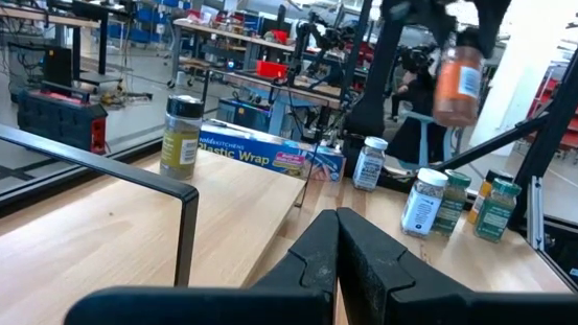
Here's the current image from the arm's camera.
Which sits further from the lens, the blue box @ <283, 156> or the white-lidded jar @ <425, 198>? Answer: the blue box
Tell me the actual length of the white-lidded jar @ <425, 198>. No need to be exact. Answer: about 11 centimetres
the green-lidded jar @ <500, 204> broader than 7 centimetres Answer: no
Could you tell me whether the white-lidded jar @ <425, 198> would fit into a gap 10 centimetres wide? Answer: yes
